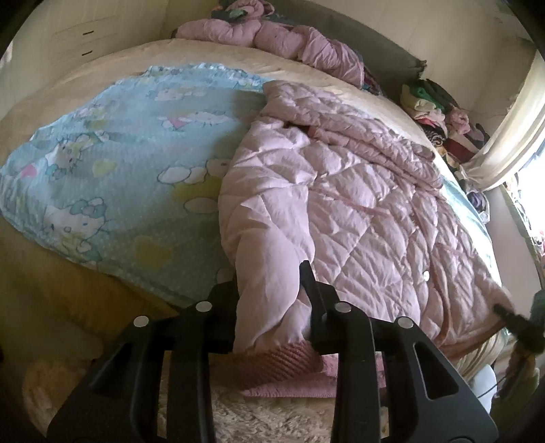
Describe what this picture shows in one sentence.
Black gripper fingers reach towards a pink quilted garment spread out on a bed, with a cartoon-print cover and more clothes around it.
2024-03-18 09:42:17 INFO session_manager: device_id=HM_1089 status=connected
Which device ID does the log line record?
HM_1089
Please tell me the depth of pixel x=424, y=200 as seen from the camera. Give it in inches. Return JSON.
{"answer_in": 13.4}
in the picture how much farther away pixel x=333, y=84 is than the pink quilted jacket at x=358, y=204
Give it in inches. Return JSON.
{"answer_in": 27.3}
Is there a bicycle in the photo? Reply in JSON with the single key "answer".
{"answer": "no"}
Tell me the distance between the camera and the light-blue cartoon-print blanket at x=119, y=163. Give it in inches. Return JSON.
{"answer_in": 8.0}
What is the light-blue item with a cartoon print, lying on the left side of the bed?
It is a blanket or quilt.
